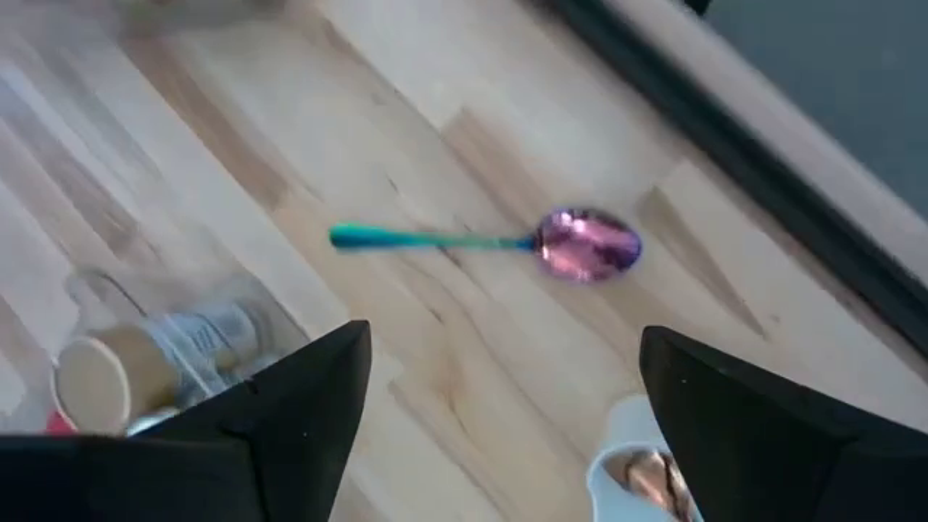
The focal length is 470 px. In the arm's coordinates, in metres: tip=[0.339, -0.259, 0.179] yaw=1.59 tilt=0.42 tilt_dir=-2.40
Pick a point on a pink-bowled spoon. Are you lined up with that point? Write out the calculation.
Pink-bowled spoon: at (589, 242)
Where the gripper would land: (568, 281)
Offset right in the picture ≈ 0.012 m
Offset up in the picture ≈ 0.024 m
Picture right, in the arm's axes = (cos(yaw), sin(yaw)) = (cos(1.59), sin(1.59)) = (-0.019, 1.000)
Picture up, in the arm's axes = (-sin(yaw), cos(yaw)) = (-1.000, -0.019)
Move = offset right × picture right + offset up × picture up = 0.012 × (-0.019, 1.000) + 0.024 × (-1.000, -0.019) = (-0.024, 0.012) m
Goal = tip + move = (0.339, -0.259) + (-0.024, 0.012) = (0.315, -0.247) m
Length of the move = √((-0.024)² + 0.012²) = 0.027 m
Lined up (within 0.02 m)? 0.027 ≥ 0.02, so no
